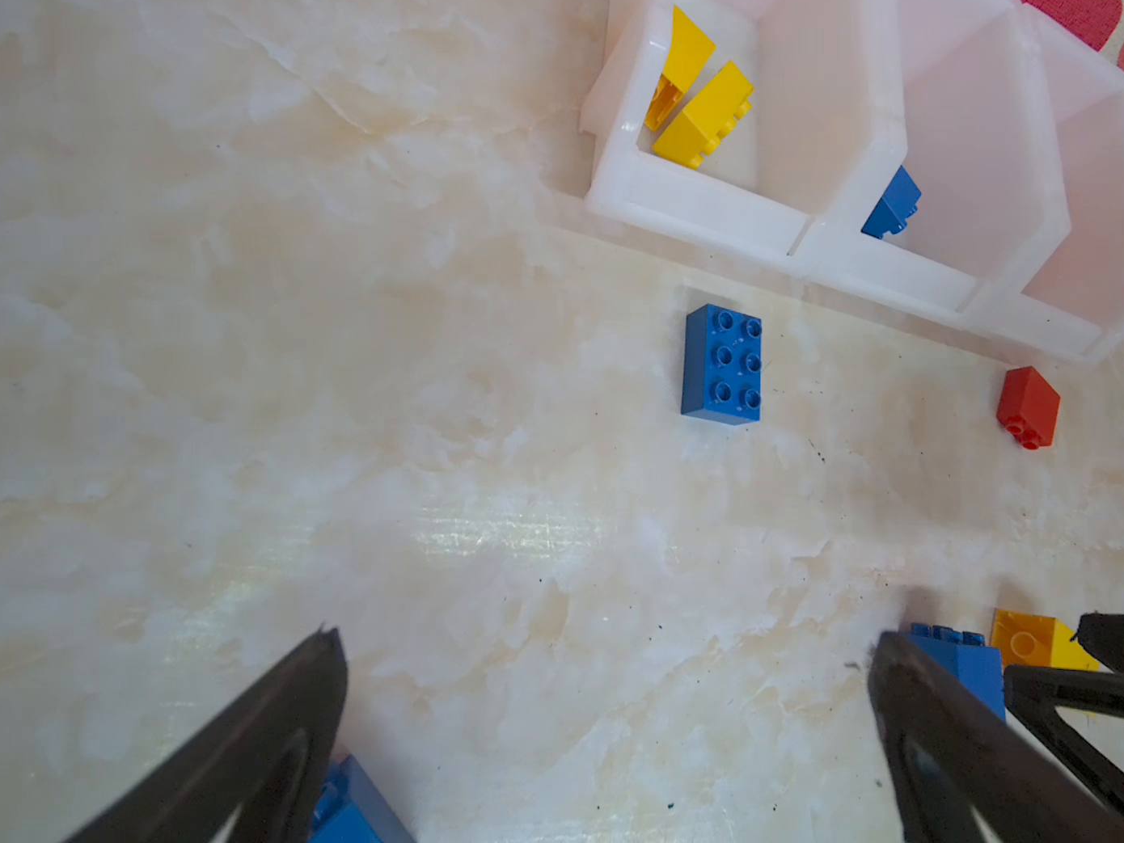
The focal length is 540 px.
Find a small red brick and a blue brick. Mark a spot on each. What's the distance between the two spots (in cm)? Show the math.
Small red brick: pixel (1029, 400), depth ~ 34.9 cm
Blue brick: pixel (722, 363), depth ~ 24.9 cm
Gap across the image ~ 22.1 cm
Depth gap = 34.9 - 24.9 = 10.0 cm
Total distance = sqrt(gap across the image**2 + depth gap**2) = sqrt(22.1**2 + 10.0**2) = 24.3 cm
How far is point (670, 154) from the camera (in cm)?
27.7
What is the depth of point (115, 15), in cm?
20.0
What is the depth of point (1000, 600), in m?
0.319
